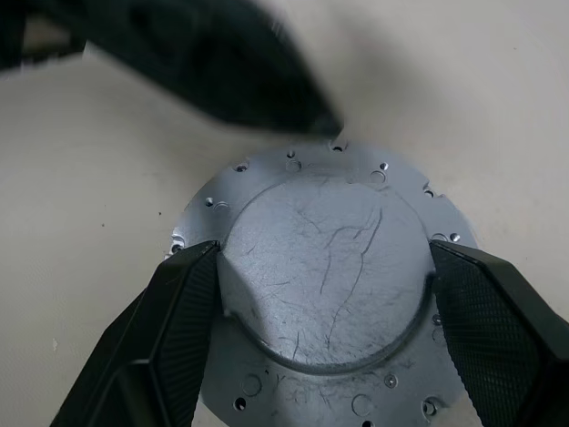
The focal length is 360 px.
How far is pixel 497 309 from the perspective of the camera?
0.068 m

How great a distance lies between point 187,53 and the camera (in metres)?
0.083

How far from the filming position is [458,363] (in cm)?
8.1

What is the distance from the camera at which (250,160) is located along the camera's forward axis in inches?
4.50

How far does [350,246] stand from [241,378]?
4.3 centimetres

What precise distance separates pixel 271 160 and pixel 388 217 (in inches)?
1.55

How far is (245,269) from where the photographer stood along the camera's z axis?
0.096 meters

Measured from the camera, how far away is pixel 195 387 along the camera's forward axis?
0.243 ft

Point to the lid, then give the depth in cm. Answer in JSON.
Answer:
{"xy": [322, 285], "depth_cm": 9.3}

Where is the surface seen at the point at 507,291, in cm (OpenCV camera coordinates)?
(4.2, 1.5, 6.7)

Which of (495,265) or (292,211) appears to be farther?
(292,211)

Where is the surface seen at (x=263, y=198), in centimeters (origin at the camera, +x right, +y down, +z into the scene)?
(-0.6, -0.5, 10.5)

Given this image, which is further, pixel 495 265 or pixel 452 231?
pixel 452 231

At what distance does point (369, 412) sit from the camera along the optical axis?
8.4cm

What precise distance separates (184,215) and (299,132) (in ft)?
0.145

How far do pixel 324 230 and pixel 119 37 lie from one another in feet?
0.224

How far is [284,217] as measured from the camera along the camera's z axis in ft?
0.335
